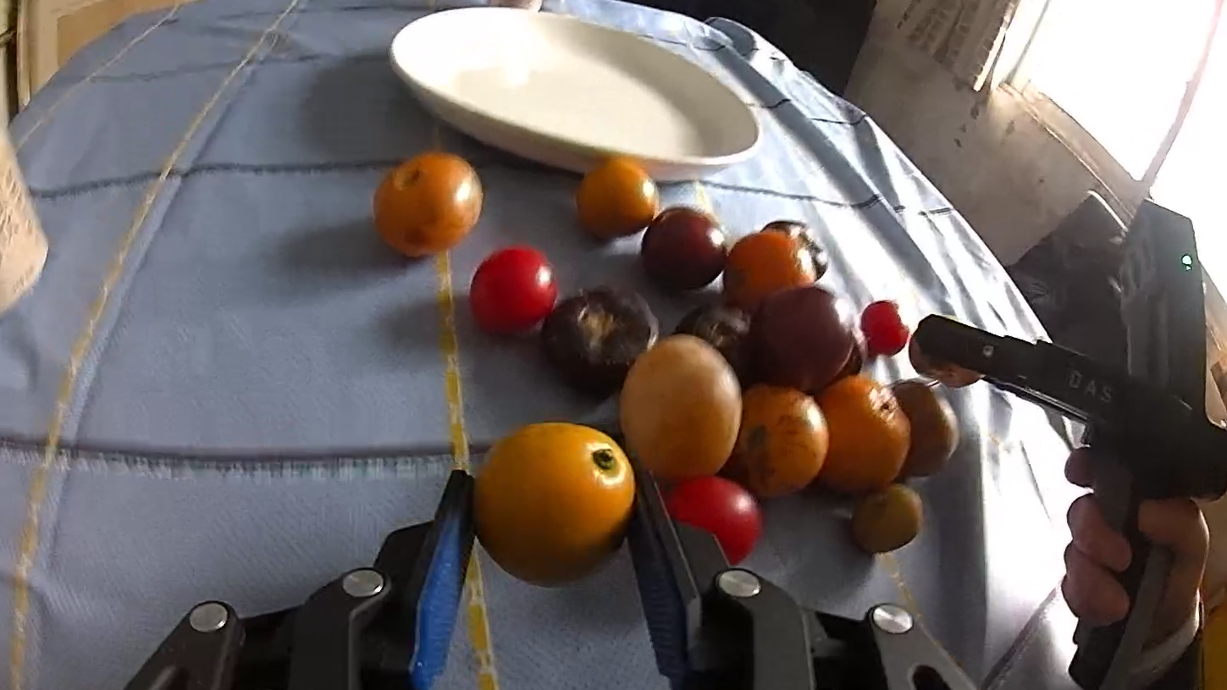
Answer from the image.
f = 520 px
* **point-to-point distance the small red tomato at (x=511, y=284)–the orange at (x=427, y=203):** 2 inches
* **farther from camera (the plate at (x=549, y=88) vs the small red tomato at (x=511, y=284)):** the plate
